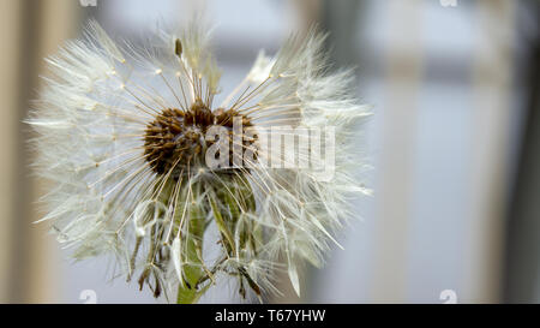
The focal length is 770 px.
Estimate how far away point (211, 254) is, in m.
0.098
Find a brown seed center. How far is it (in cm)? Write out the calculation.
Position in the image: (185, 137)
Opposite edges: (147, 157), (235, 111)
Span in pixels = √((235 - 147)² + (157 - 111)²) = 99 px
True span ≈ 1.3 cm
Depth = focal length × true span / span in pixels = 770 × 1.3 / 99 = 10.1 cm
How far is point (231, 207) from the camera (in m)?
0.099
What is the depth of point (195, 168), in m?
0.097
